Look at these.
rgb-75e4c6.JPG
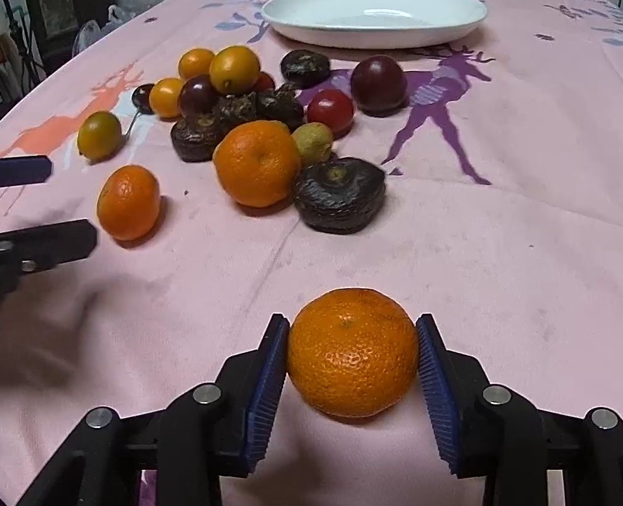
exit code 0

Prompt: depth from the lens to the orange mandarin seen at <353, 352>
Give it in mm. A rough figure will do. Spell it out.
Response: One hundred four millimetres

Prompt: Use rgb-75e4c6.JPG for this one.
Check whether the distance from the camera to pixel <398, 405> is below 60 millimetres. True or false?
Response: False

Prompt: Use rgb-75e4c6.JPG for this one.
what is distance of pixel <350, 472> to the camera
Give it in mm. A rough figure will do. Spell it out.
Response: One hundred eleven millimetres

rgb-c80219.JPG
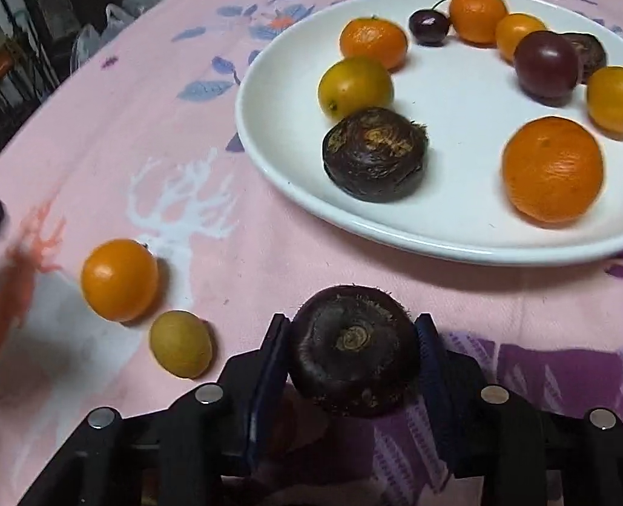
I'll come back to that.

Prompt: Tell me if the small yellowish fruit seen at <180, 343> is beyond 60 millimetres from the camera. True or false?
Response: True

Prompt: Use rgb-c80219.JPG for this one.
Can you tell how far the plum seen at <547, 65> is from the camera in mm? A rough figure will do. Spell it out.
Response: One hundred fifty millimetres

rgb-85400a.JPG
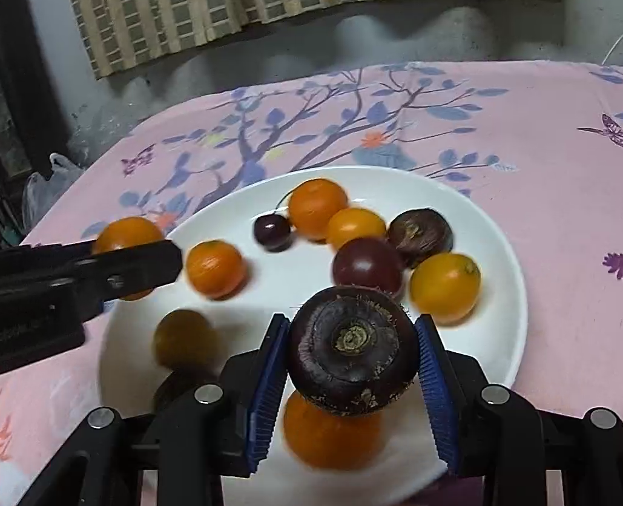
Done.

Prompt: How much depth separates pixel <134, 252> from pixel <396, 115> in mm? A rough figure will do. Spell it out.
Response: Two hundred forty-two millimetres

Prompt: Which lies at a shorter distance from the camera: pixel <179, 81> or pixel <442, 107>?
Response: Pixel <442, 107>

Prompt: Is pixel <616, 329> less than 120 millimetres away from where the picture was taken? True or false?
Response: False

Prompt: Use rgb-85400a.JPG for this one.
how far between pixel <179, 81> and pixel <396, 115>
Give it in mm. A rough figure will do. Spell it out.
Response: Nine hundred forty-eight millimetres

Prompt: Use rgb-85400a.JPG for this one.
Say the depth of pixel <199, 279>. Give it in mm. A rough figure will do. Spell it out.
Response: Two hundred forty-one millimetres

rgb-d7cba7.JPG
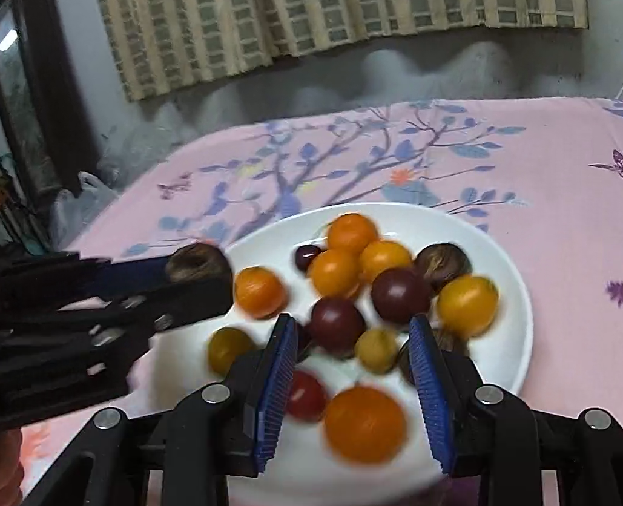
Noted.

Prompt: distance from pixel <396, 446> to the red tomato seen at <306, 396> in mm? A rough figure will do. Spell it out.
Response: Fifty-six millimetres

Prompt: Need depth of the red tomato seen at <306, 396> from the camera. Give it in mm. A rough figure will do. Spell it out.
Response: One hundred ninety-two millimetres

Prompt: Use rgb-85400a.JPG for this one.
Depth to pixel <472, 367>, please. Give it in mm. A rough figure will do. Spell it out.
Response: Eighty-five millimetres

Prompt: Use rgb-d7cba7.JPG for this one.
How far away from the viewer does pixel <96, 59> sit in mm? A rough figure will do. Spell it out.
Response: One thousand one hundred seventy millimetres

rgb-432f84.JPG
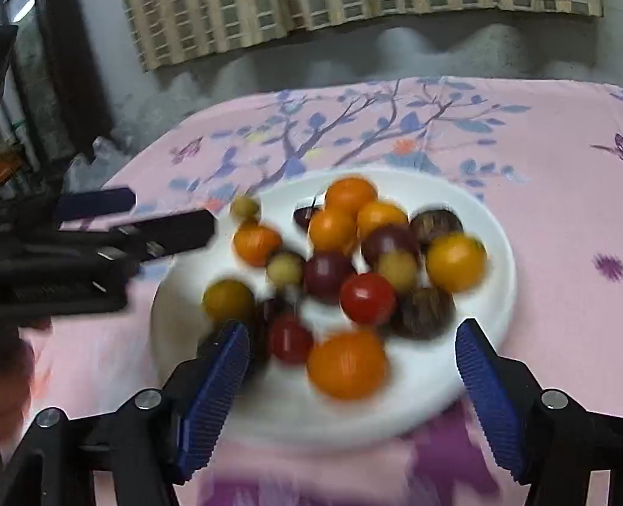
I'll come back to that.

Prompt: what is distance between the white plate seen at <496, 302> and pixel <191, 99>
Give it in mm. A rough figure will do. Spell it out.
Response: One thousand three hundred thirty millimetres

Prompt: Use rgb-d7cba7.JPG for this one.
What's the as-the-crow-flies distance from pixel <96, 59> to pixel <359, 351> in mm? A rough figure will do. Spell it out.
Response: One thousand five hundred fifty-three millimetres

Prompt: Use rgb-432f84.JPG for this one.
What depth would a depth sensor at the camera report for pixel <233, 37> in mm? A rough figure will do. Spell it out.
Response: Eight hundred seventy-four millimetres

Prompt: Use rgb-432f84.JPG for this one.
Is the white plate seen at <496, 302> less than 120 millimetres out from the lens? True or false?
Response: False

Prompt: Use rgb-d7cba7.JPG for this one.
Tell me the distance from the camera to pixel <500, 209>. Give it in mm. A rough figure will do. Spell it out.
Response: Three hundred nine millimetres

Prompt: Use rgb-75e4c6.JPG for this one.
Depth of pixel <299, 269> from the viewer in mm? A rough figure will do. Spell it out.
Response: One hundred seventy-one millimetres

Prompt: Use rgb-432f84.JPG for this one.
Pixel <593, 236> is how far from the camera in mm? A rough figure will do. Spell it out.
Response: Two hundred thirty millimetres

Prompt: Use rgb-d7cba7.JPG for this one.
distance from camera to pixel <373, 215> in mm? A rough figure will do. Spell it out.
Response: Three hundred eighteen millimetres

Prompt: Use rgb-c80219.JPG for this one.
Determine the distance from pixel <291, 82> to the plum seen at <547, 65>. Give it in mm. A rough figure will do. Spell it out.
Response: One hundred fifty millimetres

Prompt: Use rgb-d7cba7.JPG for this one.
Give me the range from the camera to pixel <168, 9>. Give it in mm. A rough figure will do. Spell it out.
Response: Nine hundred eight millimetres

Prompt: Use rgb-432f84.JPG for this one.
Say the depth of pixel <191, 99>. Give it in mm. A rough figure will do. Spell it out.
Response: One thousand two hundred forty-seven millimetres

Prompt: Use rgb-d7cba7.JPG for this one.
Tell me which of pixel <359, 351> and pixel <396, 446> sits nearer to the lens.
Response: Pixel <396, 446>

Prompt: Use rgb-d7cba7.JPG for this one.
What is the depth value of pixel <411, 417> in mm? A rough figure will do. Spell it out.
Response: One hundred eighty-seven millimetres

